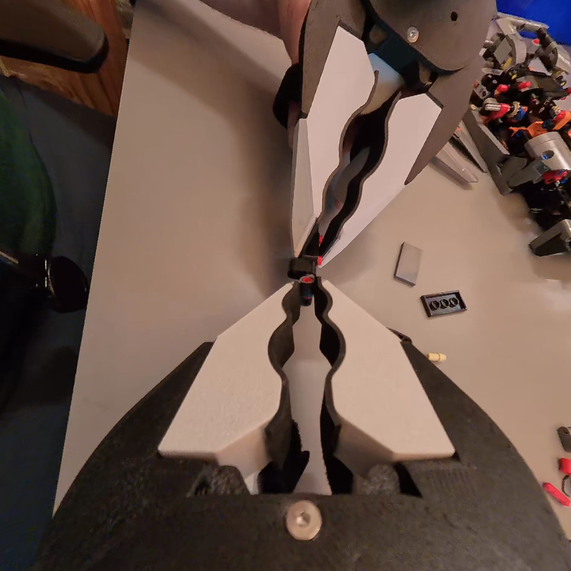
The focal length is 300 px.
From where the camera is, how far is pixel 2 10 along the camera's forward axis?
1.126 ft

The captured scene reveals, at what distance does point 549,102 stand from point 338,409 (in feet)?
1.185

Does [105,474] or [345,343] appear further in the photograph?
[345,343]

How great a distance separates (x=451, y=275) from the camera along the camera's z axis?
0.714 ft

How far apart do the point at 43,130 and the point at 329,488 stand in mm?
351

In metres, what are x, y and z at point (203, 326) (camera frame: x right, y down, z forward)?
(-0.045, 0.025, 0.171)

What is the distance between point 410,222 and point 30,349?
0.933 ft

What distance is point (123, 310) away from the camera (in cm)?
16.8

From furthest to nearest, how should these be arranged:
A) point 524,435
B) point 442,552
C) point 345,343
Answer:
point 524,435, point 345,343, point 442,552

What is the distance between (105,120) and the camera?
0.328m

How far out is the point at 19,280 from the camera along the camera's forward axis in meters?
0.189

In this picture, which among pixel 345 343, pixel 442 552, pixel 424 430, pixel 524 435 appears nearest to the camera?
pixel 442 552

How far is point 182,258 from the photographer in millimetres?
188

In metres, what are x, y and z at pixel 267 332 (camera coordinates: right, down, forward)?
(-0.005, 0.016, 0.097)

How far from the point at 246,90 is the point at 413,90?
0.154m

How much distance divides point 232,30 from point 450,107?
235 millimetres

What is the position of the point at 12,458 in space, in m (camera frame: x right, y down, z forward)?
(-0.170, 0.110, 0.193)

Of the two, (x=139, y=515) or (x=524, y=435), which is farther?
(x=524, y=435)

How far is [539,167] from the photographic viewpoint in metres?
0.241

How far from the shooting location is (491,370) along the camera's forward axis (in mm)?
187

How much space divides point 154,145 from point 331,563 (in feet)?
0.810

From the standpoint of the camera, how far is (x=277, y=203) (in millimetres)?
220
